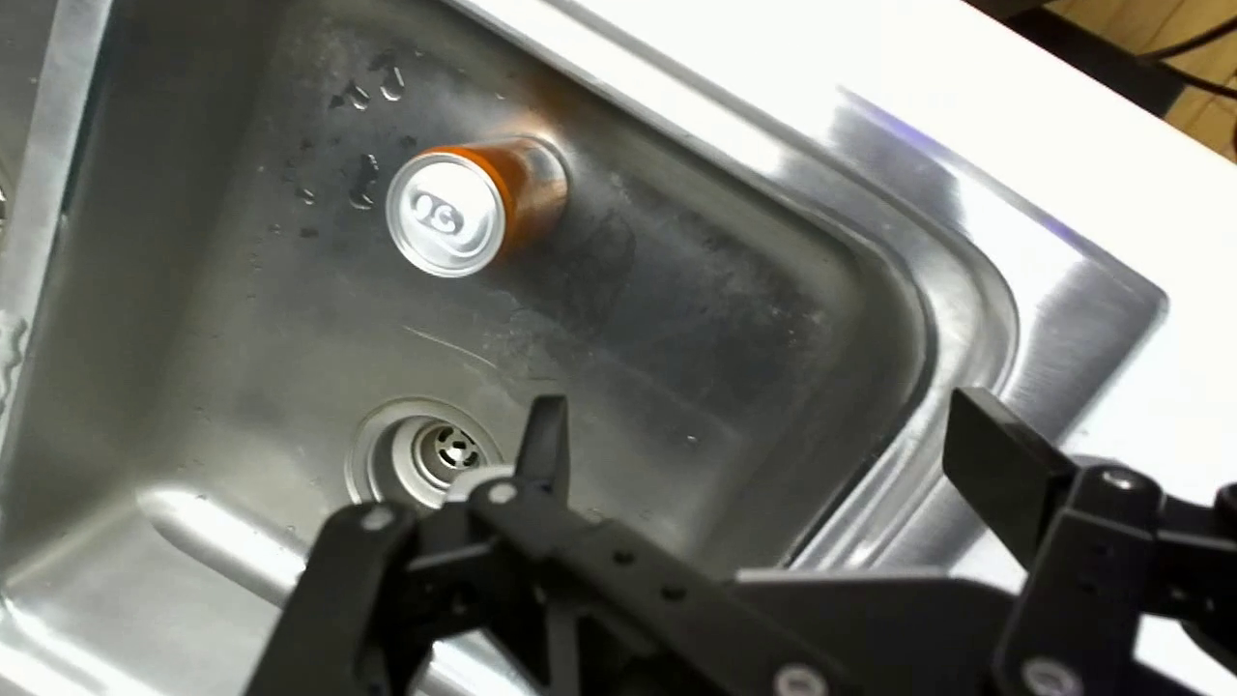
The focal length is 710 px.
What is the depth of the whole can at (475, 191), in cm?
30.6
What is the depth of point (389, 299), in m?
0.439
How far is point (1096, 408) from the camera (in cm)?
26.0
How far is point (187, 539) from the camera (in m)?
0.482
